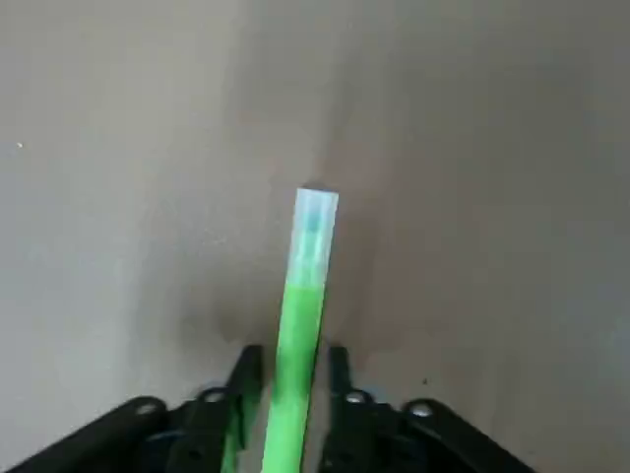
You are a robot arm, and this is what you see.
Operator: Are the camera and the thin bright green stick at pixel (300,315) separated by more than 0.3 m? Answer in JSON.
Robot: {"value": false}
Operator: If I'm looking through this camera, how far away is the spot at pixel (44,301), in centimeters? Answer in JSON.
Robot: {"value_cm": 14.8}
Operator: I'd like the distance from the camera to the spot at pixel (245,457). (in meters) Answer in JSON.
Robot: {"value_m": 0.158}
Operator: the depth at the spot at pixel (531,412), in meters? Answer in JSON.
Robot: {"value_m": 0.152}
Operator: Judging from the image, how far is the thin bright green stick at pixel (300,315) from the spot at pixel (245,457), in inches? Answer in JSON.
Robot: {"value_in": 2.7}
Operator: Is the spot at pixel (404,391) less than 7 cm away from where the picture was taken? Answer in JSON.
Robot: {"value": false}
